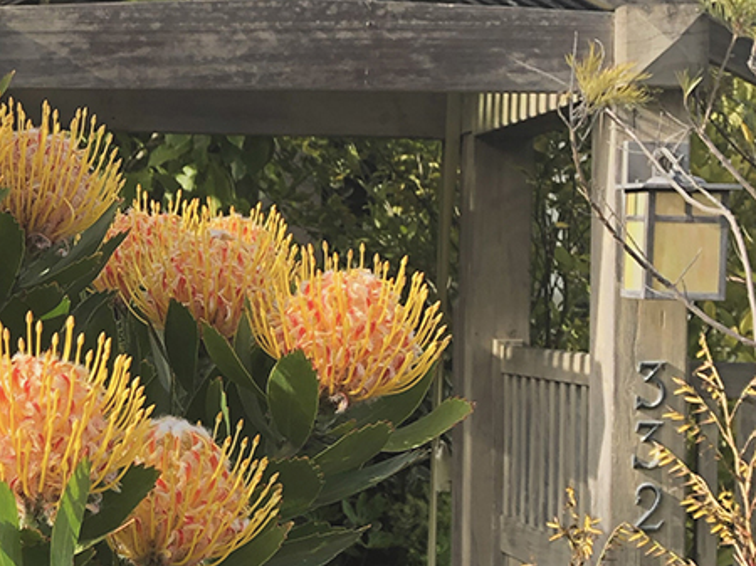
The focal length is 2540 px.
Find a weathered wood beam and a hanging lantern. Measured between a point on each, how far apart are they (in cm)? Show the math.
Weathered wood beam: pixel (284, 47), depth ≈ 485.4 cm
Hanging lantern: pixel (674, 239), depth ≈ 471.0 cm
Difference across the image ≈ 80.5 cm
Depth difference = 485.4 - 471.0 = 14.4 cm
Straight-line distance = √(difference across the image² + depth difference²) = √(80.5² + 14.4²) = 81.8 cm
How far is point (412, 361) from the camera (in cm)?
259.4
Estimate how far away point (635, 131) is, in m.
4.81
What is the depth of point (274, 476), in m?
2.55
